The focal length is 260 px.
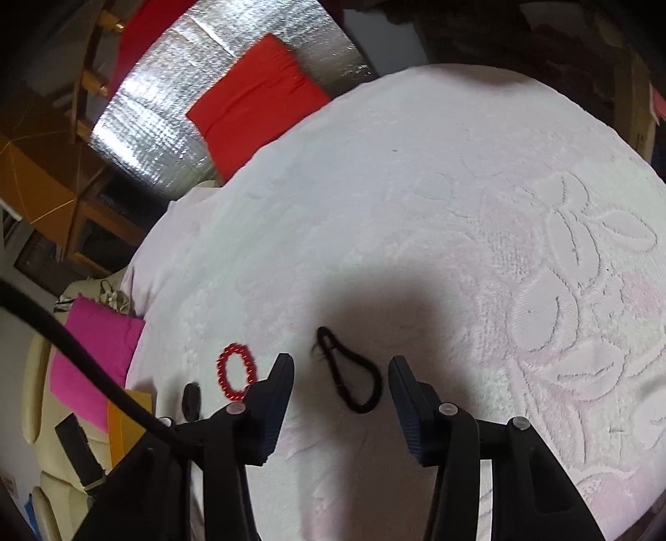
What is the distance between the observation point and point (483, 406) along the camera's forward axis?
11.7 cm

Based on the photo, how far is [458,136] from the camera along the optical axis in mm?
211

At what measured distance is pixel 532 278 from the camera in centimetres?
12.8

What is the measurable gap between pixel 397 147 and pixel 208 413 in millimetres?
368

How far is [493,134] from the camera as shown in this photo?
0.188 m

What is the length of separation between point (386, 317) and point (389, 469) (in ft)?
0.340

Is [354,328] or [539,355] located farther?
[354,328]

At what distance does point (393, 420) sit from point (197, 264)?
434mm

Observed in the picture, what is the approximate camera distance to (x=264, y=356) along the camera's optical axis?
0.220m

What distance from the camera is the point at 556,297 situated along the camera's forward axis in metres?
0.114

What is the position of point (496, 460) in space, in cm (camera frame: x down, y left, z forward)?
(5.8, -5.5, 6.1)

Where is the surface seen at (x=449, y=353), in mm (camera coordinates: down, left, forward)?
(37, -68, 142)

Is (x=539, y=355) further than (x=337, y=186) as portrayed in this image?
No

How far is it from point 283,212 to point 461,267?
0.233 metres

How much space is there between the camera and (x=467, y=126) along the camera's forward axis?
210 mm

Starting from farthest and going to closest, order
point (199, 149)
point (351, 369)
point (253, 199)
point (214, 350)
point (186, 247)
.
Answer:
point (199, 149), point (186, 247), point (253, 199), point (214, 350), point (351, 369)

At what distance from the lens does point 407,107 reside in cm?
28.5
